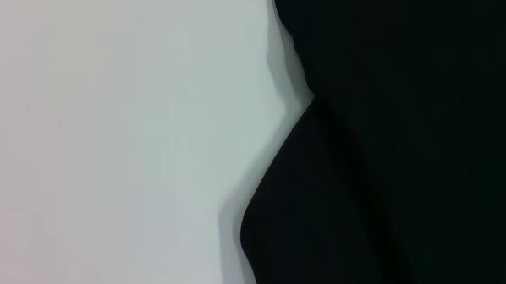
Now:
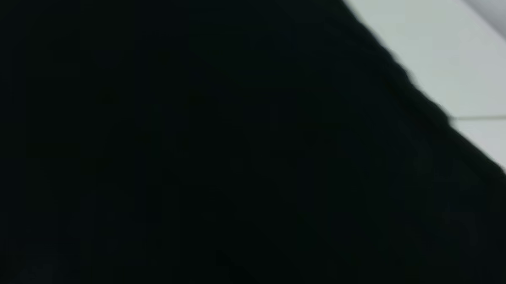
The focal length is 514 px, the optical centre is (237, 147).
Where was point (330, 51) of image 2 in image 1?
out of view
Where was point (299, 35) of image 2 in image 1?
out of view
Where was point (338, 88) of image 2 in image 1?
out of view
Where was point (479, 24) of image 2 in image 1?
out of view
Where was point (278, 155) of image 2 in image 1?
out of view
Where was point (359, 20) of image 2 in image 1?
out of view
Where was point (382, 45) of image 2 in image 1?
out of view
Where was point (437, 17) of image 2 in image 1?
out of view
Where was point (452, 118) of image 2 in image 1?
out of view
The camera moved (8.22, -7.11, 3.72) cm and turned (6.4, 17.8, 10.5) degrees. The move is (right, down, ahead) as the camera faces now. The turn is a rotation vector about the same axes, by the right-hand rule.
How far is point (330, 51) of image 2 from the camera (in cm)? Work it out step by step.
Same point in image 1: out of view, so can't triangulate
Estimated depth ≈ 57.9 cm
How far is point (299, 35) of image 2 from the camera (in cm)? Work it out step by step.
Same point in image 1: out of view, so can't triangulate
Estimated depth ≈ 57.5 cm
